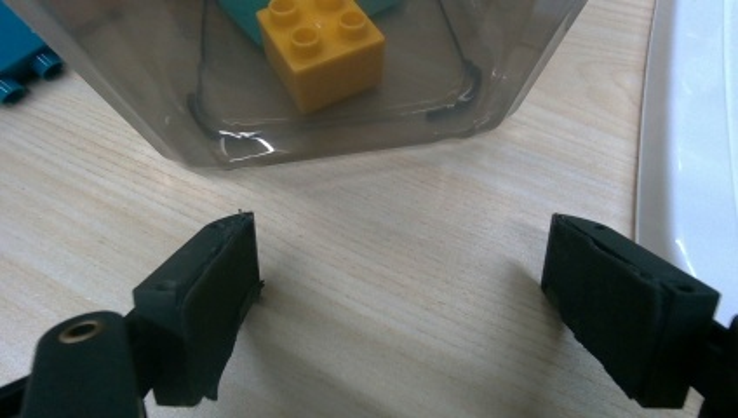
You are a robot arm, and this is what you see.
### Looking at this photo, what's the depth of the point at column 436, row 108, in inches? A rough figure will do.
Approximately 5 in.

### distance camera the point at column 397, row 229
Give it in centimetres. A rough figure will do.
I'd say 11 cm.

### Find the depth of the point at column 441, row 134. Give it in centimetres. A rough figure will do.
It's 13 cm away.

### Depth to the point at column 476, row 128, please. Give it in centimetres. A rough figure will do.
Roughly 13 cm.

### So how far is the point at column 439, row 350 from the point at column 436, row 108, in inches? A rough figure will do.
Straight line: 3 in.

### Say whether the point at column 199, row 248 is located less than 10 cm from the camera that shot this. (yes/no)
Yes.

